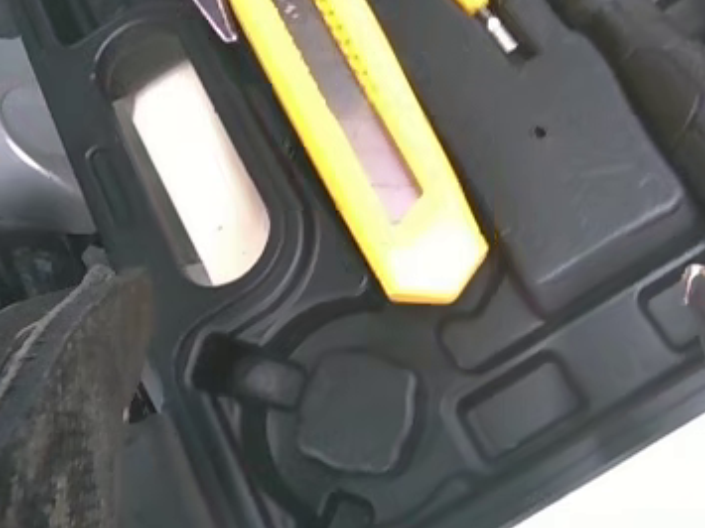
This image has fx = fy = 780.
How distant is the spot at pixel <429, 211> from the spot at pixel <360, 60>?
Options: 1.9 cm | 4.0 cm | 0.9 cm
4.0 cm
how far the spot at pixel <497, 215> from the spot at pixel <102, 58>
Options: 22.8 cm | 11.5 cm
11.5 cm
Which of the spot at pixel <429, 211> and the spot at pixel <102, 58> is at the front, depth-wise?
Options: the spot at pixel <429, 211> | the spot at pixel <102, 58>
the spot at pixel <429, 211>
